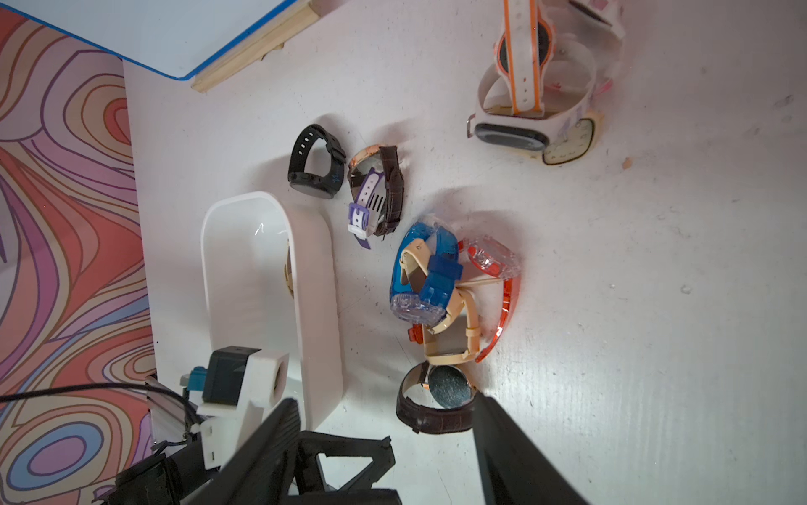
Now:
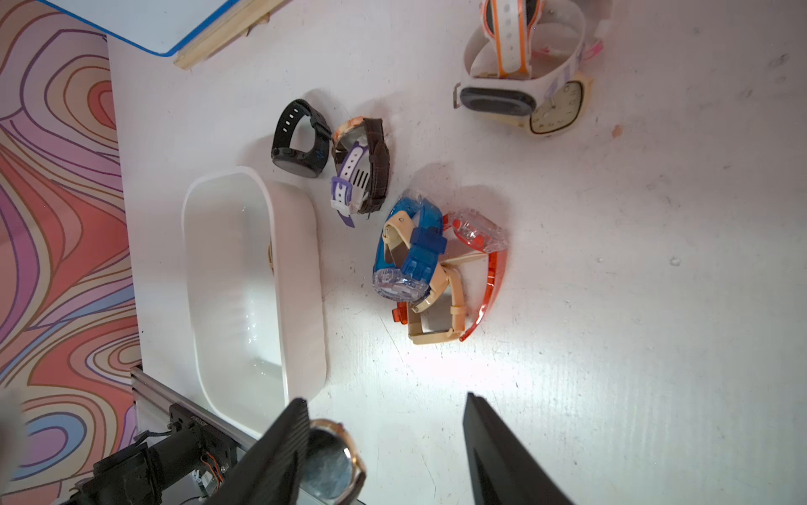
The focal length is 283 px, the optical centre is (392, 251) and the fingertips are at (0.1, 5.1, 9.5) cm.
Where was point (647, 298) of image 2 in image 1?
[659, 323]
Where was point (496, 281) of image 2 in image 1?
[510, 306]
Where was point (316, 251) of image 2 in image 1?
[332, 269]
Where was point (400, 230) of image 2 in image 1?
[417, 257]
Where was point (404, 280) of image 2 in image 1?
[422, 305]
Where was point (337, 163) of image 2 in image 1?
[352, 187]
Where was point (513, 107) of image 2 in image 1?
[527, 143]
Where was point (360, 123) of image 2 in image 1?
[376, 151]
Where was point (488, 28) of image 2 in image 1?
[502, 67]
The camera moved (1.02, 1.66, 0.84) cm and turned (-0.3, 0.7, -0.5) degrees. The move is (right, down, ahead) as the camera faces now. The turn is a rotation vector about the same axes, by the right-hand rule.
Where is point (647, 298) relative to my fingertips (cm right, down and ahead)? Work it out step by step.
In image 1: (659, 323)
Lens distortion: small
With the camera's turn undone = (659, 323) rotated by (0.3, -0.7, 0.5) degrees = (652, 323)
Parallax in y = 323 - 298 = 25 px
Pixels from centre = 323 - 251 = 72 px
Depth = (focal length * move down - pixels from centre * move ahead) / parallax = (283 * 1.66 - 72 * 0.84) / 25 = (469.78 - 60.48) / 25 = 409.3 / 25 = 16.4 cm
Right of the camera: about 14.9 cm
Down from the camera: about 2.5 cm
Offset = (right, down, depth) - fingertips = (14.9, 2.5, 16.4) - (0.1, 5.1, 9.5) = (14.8, -2.6, 6.9) cm
Between the fingers? no
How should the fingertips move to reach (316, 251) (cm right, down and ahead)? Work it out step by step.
In image 1: (332, 269)
Lens distortion: small
With the camera's turn undone = (332, 269) rotated by (0.3, -0.7, 0.5) degrees = (328, 267)
Parallax in y = 267 - 251 = 16 px
Pixels from centre = 267 - 251 = 16 px
Depth = (focal length * move down - pixels from centre * move ahead) / parallax = (283 * 1.66 - 16 * 0.84) / 16 = (469.78 - 13.44) / 16 = 456.34 / 16 = 28.5 cm
Right of the camera = (x - centre x) * depth / focal length = (316 - 392) * 28.5 / 283 = -7.7 cm
Down from the camera = (y - centre y) * depth / focal length = (251 - 251) * 28.5 / 283 = 0.0 cm
Offset = (right, down, depth) - fingertips = (-7.7, 0.0, 28.5) - (0.1, 5.1, 9.5) = (-7.8, -5.1, 19.0) cm
Between the fingers? no
